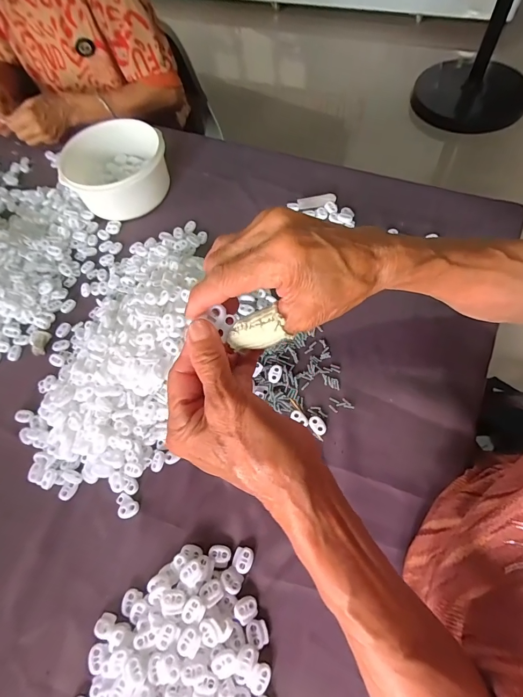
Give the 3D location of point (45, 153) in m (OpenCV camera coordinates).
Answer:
(-0.401, -0.362, 0.676)

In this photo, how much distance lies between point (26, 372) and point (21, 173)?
0.411 meters

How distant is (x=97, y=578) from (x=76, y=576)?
0.079ft

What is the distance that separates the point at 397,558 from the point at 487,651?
11.9cm

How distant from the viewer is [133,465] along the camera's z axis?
402 mm

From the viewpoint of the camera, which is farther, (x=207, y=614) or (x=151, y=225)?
(x=151, y=225)

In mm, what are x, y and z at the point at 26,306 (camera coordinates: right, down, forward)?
(-327, -59, 507)

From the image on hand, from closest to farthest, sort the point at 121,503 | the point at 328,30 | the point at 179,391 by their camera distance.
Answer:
the point at 179,391 < the point at 121,503 < the point at 328,30

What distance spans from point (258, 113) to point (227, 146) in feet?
5.953

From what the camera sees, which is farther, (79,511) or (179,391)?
(79,511)

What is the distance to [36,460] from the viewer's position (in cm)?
41.2

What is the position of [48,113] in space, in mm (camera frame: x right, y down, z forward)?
(-372, -409, 635)

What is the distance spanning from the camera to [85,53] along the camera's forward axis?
669 millimetres

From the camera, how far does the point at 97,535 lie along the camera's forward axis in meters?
0.389

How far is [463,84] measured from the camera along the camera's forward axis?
54.45 inches

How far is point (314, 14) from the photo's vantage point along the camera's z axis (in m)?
1.694

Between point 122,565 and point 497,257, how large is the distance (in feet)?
1.451

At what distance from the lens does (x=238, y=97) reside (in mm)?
2013

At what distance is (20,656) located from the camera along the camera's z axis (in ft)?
1.133

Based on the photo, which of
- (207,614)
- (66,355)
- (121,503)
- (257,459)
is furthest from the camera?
(66,355)

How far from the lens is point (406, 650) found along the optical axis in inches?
7.98

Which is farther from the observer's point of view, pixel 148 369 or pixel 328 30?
pixel 328 30

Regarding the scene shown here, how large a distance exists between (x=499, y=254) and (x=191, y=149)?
0.553m
